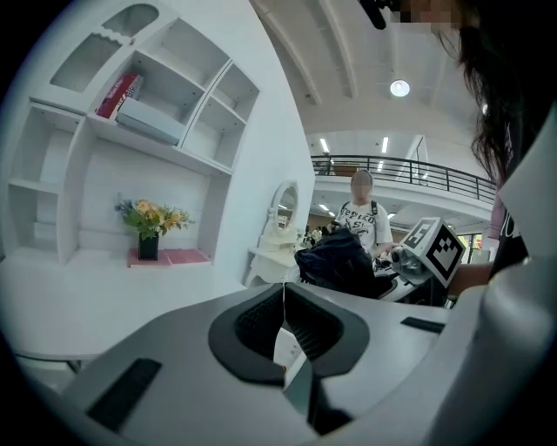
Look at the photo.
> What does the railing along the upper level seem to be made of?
It seems to be made of dark metal.
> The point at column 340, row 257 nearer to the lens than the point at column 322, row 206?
yes
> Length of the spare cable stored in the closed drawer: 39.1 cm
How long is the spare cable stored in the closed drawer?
39.1 cm
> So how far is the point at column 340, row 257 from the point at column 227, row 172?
around 0.67 meters
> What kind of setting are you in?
You are indoors in a bright, white-walled room with a high ceiling and a railed upper level.
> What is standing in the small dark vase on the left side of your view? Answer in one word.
Flowers
